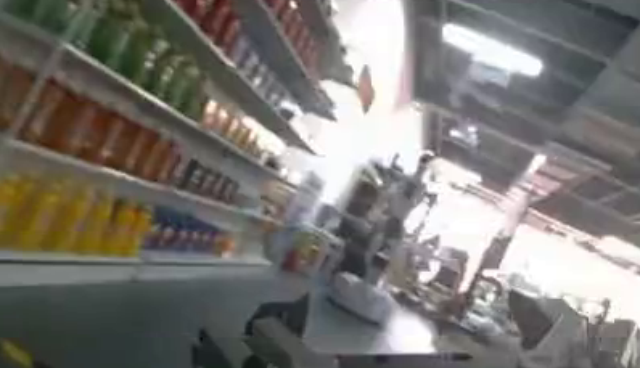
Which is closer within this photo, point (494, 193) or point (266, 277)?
point (266, 277)

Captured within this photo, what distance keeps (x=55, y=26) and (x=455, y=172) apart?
7123 mm

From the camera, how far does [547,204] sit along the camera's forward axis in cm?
777.1

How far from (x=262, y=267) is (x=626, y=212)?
567.5 cm

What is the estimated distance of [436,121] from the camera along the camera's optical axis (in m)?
8.527

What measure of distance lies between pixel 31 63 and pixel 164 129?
0.826 meters

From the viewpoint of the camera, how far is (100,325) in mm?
1900

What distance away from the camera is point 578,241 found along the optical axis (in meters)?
7.461

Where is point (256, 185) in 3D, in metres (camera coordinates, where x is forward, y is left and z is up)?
(4.265, 0.478, -0.012)

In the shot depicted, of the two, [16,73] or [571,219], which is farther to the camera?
[571,219]

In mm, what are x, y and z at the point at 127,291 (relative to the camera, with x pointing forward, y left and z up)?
(2475, 836, -475)

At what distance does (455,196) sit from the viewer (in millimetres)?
7959

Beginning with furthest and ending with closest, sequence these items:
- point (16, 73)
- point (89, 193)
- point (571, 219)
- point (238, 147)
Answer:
point (571, 219), point (238, 147), point (89, 193), point (16, 73)

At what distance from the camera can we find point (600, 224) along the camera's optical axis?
7513mm

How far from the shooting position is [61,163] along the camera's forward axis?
1951mm

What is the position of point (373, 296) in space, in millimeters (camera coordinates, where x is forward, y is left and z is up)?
(4904, -509, -1036)

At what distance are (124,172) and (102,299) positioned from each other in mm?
518

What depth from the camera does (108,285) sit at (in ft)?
8.117

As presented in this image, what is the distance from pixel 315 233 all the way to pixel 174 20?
3.947 m

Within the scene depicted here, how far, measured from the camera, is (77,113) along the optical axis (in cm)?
192.6

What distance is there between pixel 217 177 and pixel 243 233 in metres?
0.912

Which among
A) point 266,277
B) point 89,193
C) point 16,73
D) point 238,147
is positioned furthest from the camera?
point 266,277

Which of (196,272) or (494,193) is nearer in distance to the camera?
(196,272)
